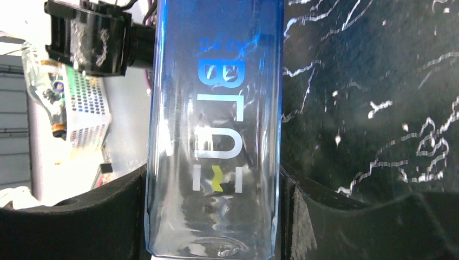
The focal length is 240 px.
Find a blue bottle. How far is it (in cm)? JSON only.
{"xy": [212, 197], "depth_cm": 9.8}
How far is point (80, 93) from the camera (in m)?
0.599
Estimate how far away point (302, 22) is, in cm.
19.3
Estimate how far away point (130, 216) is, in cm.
8.8
